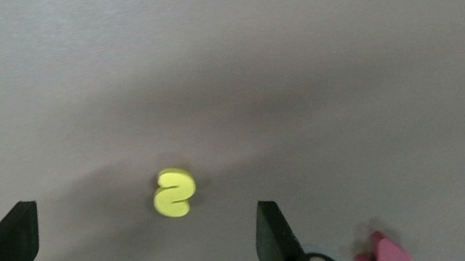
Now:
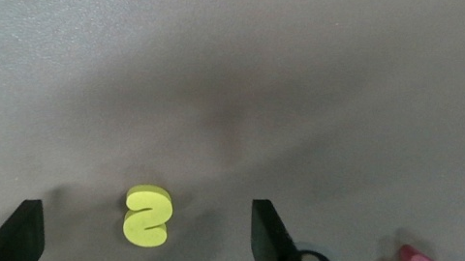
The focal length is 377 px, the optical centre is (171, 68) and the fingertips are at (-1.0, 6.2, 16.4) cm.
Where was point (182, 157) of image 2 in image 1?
[205, 147]
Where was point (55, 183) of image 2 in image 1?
[94, 168]
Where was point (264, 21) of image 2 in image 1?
[277, 44]
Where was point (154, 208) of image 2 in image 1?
[180, 186]
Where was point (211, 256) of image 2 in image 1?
[223, 230]
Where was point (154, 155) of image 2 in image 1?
[183, 144]
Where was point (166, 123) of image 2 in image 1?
[193, 120]
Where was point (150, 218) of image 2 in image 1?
[176, 194]
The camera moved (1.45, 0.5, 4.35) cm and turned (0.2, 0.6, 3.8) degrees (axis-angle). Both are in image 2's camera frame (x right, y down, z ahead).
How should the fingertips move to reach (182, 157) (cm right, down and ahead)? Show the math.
Match in image 1: (205, 147)
Lens distortion: small
Without the rotation = (205, 147) rotated by (-0.2, -0.6, -3.8) degrees = (206, 146)
Disparity in x = 206 - 182 = 24 px
Pixels from centre = 206 - 171 = 35 px
Depth = (focal length * move right - pixels from centre * move ahead) / disparity = (377 * 1.45 - 35 * 4.35) / 24 = (546.65 - 152.25) / 24 = 394.4 / 24 = 16.4 cm
Right of the camera = (x - centre x) * depth / focal length = (182 - 171) * 16.4 / 377 = 0.5 cm
Down from the camera = (y - centre y) * depth / focal length = (157 - 68) * 16.4 / 377 = 3.9 cm
Offset = (right, down, depth) - fingertips = (0.5, 3.9, 16.4) - (-1.0, 6.2, 16.4) = (1.5, -2.3, 0.0) cm
Would closing now pinch that exact spot? no
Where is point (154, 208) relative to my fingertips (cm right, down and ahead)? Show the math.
Match in image 1: (180, 186)
Lens distortion: small
Without the rotation = (180, 186) rotated by (-0.2, -0.6, -3.8) degrees = (184, 187)
Disparity in x = 184 - 154 = 30 px
Pixels from centre = 184 - 171 = 13 px
Depth = (focal length * move right - pixels from centre * move ahead) / disparity = (377 * 1.45 - 13 * 4.35) / 30 = (546.65 - 56.55) / 30 = 490.1 / 30 = 16.3 cm
Right of the camera = (x - centre x) * depth / focal length = (154 - 171) * 16.3 / 377 = -0.7 cm
Down from the camera = (y - centre y) * depth / focal length = (208 - 68) * 16.3 / 377 = 6.1 cm
Offset = (right, down, depth) - fingertips = (-0.7, 6.1, 16.3) - (-1.0, 6.2, 16.4) = (0.3, -0.1, -0.1) cm
Would closing now pinch that exact spot? yes
